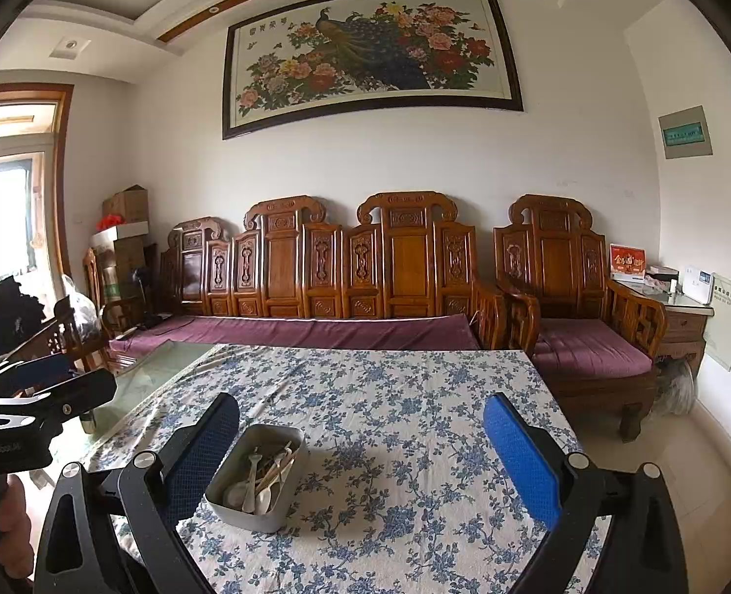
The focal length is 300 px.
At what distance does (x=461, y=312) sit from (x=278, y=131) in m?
1.473

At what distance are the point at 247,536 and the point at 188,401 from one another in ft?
1.527

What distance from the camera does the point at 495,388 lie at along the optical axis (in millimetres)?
677

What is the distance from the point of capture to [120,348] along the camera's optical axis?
52.03 inches

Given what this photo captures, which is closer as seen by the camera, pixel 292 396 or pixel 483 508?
pixel 483 508

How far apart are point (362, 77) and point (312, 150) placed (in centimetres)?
52.5

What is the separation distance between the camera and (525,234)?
55.10 inches

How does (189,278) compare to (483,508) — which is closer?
(483,508)

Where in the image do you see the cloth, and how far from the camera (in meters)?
(412,399), 0.672 meters

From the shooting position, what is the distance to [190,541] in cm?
28.5

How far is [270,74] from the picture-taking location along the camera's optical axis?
1.446 meters

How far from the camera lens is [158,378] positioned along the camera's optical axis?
2.558 feet

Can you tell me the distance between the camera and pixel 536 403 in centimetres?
59.0

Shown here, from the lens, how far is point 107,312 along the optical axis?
1.379m

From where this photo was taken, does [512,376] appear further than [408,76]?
No

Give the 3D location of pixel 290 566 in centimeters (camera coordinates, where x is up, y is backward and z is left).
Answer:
(-36.0, -27.5, 10.0)

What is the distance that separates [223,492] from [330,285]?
1291 mm

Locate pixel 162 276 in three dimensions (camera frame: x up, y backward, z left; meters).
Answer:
(0.167, -1.853, 1.486)

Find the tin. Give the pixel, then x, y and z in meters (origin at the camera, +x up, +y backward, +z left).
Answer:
(245, 513), at (-0.297, -0.313, 0.166)
